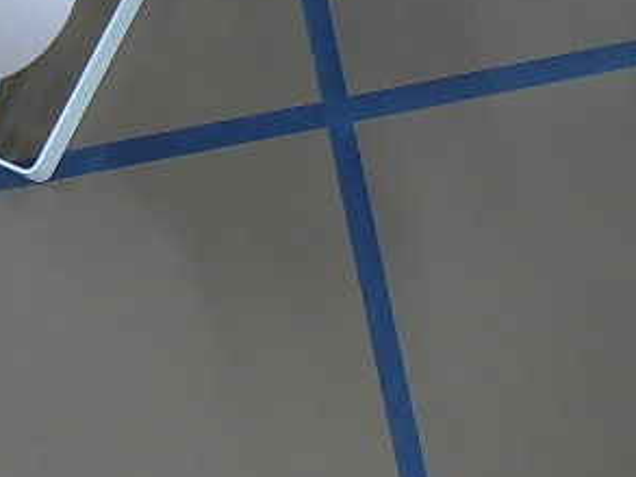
depth of the surface at (172, 126)
Use m.
0.390 m
Straight-line distance, the surface at (159, 126) to the surface at (37, 280) in m?
0.072 m
Work out how far the surface at (393, 44) is from the surface at (172, 126). Use m.
0.088 m
How far into the scene is the surface at (426, 384), counting from the camera in m?
0.368 m
distance camera the surface at (159, 126)
Use m.
0.390 m
Distance, the surface at (426, 384) to the surface at (235, 293) in m?
0.078 m
